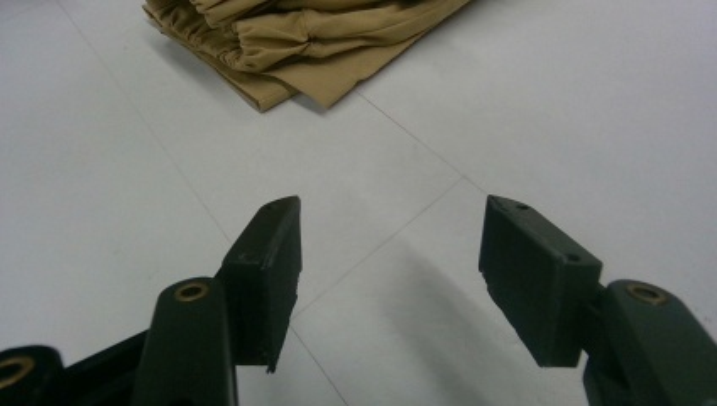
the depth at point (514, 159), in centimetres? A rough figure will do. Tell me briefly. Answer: The camera sees point (514, 159) at a depth of 16 centimetres.
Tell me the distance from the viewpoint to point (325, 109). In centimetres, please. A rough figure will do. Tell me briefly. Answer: The camera is separated from point (325, 109) by 18 centimetres.
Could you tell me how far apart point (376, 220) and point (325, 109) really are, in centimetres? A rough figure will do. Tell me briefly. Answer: The distance from point (376, 220) to point (325, 109) is 7 centimetres.
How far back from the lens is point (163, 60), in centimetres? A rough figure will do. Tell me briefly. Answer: The distance between the lens and point (163, 60) is 22 centimetres.
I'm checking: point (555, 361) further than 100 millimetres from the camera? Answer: Nope
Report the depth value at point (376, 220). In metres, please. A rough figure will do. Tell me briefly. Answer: Seen from the camera, point (376, 220) lies at a depth of 0.15 metres.
